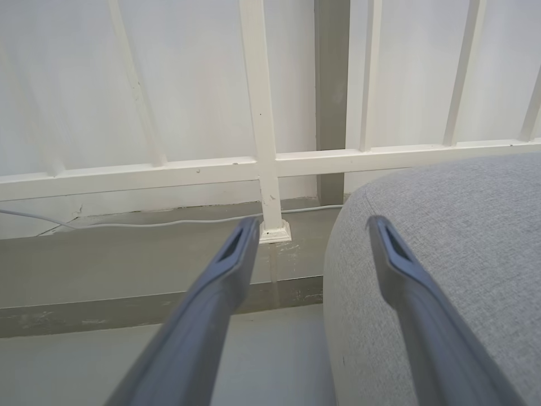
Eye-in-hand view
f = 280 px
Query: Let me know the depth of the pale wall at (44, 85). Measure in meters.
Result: It's about 0.711 m away.
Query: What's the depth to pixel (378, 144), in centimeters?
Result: The camera is 78.8 cm from pixel (378, 144).
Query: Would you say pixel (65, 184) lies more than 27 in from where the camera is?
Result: no
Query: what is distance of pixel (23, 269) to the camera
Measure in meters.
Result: Close to 0.616 m.
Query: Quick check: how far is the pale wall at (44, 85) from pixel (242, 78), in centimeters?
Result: Around 48.1 cm.
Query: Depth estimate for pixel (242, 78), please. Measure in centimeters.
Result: The camera is 70.8 cm from pixel (242, 78).
